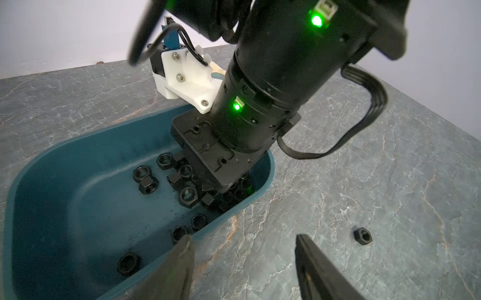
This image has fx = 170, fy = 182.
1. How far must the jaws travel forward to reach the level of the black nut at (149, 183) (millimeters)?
111 mm
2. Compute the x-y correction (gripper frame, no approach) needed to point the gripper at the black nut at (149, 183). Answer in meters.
Left 0.119 m, down 0.048 m
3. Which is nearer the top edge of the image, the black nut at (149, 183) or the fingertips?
The black nut at (149, 183)
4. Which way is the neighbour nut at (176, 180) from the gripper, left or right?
Left
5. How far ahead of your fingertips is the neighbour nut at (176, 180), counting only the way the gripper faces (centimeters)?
11.6 cm
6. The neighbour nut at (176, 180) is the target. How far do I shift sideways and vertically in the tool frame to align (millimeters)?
Left 86 mm, down 47 mm
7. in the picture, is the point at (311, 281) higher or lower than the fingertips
Lower
